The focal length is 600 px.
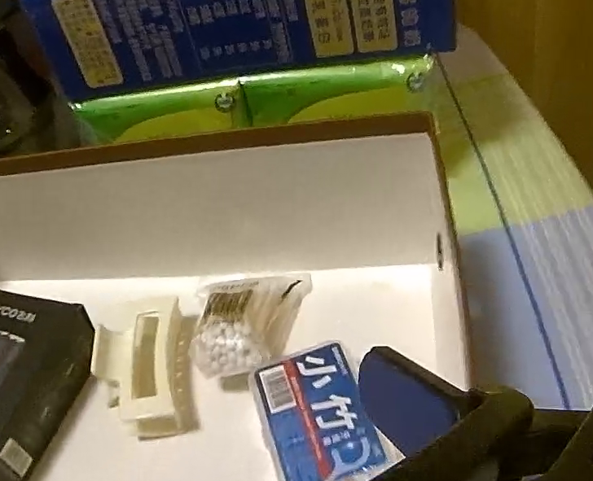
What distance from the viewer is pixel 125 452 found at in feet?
1.068

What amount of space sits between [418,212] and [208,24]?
0.582 feet

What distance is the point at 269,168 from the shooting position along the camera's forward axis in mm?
338

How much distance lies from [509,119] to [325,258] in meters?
0.216

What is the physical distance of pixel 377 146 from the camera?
1.061 feet

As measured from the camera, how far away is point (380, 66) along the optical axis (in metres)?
0.390

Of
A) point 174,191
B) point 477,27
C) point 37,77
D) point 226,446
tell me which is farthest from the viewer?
point 477,27

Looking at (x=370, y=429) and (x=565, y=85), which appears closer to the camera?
(x=370, y=429)

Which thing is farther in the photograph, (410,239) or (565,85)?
(565,85)

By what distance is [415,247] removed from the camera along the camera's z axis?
0.377 meters

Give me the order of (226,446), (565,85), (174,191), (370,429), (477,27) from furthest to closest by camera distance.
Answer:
(565,85)
(477,27)
(174,191)
(226,446)
(370,429)

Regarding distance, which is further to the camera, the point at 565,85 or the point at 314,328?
the point at 565,85

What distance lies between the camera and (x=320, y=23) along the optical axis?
0.371 metres

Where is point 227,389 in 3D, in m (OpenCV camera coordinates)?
(-0.038, 0.087, 0.349)

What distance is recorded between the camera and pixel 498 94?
50.7cm

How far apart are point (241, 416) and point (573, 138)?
620 mm

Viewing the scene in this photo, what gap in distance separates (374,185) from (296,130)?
0.057 meters

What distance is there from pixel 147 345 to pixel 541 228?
27.0 cm

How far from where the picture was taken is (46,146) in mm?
447

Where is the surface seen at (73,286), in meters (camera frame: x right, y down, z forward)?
(-0.160, 0.034, 0.421)

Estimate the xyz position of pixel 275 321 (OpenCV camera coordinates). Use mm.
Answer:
(-11, 46, 352)

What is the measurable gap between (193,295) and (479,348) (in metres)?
0.187

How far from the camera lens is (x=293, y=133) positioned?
0.322 m
